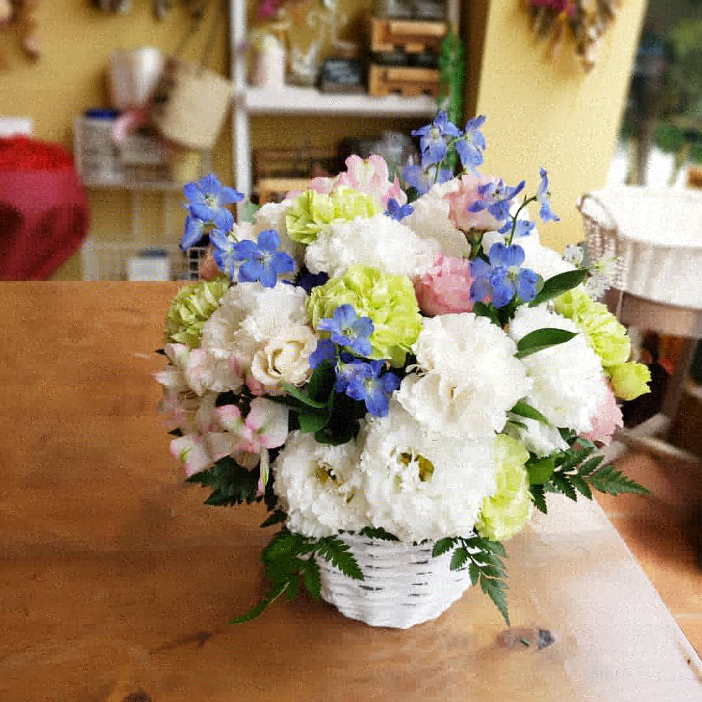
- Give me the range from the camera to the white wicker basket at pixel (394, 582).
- ~778mm.
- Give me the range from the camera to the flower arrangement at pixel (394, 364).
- ~706mm.
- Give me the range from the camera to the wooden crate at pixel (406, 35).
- ~2610mm.
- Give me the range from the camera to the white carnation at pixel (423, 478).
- ~703mm.
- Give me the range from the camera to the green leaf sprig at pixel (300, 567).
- ~733mm.
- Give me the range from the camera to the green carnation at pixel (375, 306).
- ~689mm.
